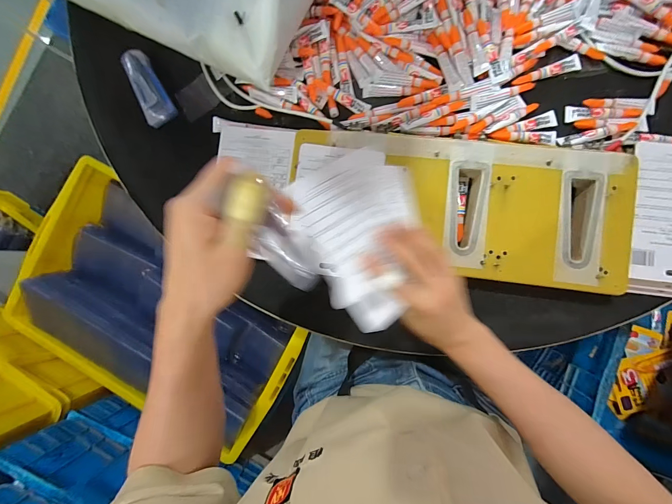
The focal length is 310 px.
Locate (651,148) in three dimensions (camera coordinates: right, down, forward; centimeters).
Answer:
(37.4, -12.2, 36.7)

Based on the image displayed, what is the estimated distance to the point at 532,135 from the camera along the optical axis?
404 mm

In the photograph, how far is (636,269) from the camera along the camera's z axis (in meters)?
0.368

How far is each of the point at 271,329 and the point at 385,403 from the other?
1.270 ft

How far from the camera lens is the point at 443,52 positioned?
416mm

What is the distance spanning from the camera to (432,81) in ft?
1.385

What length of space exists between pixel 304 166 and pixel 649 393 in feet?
2.722

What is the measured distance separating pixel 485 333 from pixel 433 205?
0.160 m

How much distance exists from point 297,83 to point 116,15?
25.5 cm

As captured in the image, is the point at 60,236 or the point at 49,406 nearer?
the point at 49,406

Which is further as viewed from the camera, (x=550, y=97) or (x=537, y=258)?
(x=550, y=97)

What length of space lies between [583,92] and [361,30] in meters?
0.306

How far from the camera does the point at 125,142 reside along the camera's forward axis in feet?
1.610

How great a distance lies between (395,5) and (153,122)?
38.4 cm

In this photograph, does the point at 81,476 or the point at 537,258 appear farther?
the point at 81,476

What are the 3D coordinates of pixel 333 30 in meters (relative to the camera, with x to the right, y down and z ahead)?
(-0.003, -0.310, 0.435)

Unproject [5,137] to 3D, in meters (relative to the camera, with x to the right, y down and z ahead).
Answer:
(-1.498, -0.519, 1.408)

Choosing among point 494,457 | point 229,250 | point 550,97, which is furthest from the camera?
point 550,97

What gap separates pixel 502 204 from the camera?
14.84 inches

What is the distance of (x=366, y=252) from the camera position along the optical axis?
1.033 ft

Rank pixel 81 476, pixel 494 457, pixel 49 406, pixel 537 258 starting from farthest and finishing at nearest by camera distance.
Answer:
pixel 49 406 > pixel 81 476 > pixel 537 258 > pixel 494 457

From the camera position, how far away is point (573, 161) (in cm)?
36.7

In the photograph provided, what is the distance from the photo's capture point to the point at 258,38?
371mm
